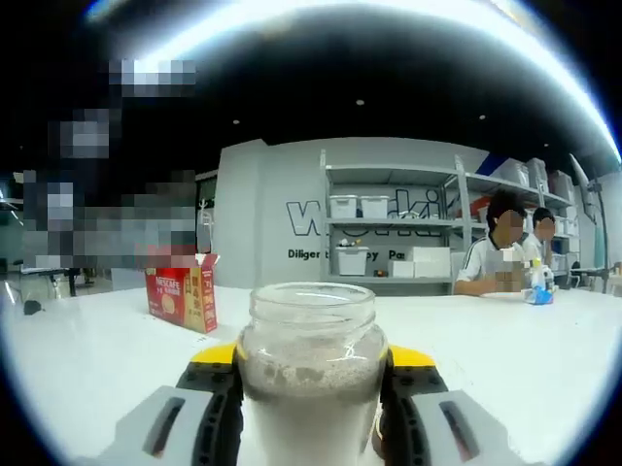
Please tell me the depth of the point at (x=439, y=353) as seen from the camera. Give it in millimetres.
300 millimetres
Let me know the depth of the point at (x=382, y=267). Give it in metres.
2.422 metres
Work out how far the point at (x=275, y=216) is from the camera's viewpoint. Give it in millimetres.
2726 millimetres
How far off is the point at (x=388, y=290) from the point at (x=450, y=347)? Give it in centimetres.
209.8 centimetres
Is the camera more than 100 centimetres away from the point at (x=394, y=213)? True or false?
true
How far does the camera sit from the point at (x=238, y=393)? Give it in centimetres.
7.2 centimetres
